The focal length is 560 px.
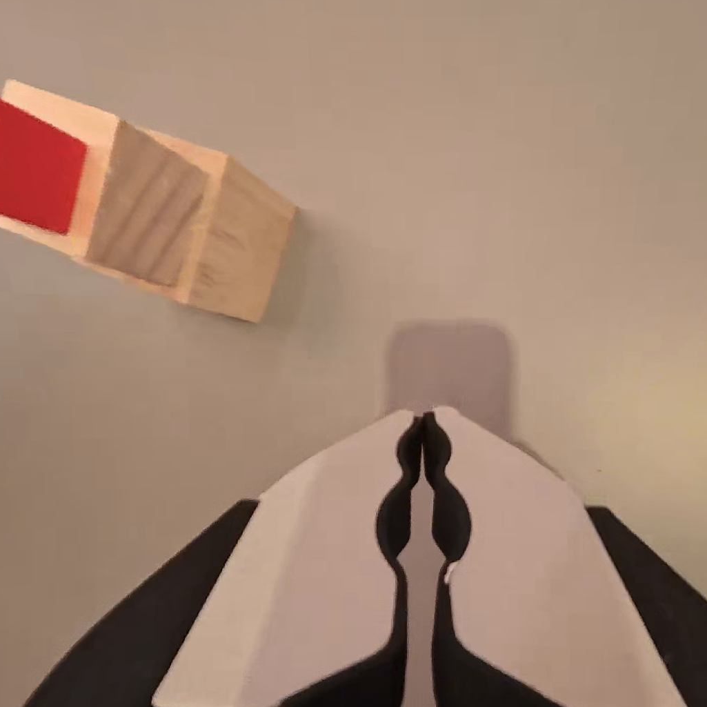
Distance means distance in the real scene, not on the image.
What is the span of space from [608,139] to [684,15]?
44mm

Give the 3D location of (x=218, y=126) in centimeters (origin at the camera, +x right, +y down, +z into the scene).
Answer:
(-5.3, -9.0, 26.4)

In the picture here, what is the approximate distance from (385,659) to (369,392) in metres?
0.17

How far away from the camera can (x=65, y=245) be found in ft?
0.57

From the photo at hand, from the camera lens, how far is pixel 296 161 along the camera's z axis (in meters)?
0.25

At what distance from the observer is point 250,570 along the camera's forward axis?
0.261 ft

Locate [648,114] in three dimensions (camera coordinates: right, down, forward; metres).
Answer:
(0.105, -0.081, 0.201)

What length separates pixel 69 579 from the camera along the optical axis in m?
0.28

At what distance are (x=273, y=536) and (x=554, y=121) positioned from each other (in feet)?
0.62

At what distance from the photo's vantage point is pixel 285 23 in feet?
0.84

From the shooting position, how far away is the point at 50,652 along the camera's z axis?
0.925ft

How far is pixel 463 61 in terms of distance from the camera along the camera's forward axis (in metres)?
0.23

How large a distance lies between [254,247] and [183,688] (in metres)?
0.18

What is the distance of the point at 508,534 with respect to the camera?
0.08 m

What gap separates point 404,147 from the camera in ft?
0.77

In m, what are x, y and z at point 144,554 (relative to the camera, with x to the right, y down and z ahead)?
(-0.098, 0.098, 0.265)
